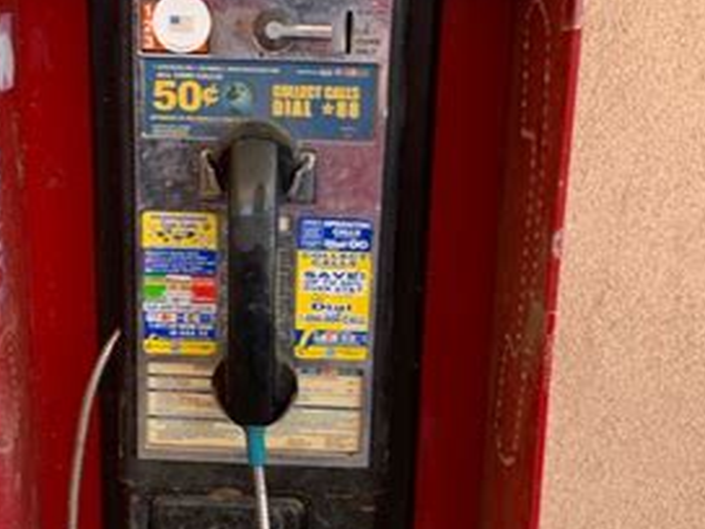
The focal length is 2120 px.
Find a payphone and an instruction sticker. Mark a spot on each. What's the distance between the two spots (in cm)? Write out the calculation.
Payphone: at (247, 260), depth ≈ 140.6 cm
Instruction sticker: at (257, 97), depth ≈ 143.9 cm
Gap in the image plane ≈ 11.2 cm
Depth gap = 143.9 - 140.6 = 3.3 cm
Straight-line distance = √(gap in the image plane² + depth gap²) = √(11.2² + 3.3²) = 11.7 cm
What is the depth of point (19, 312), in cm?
156.0
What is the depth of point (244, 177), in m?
1.406
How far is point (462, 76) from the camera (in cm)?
150.3
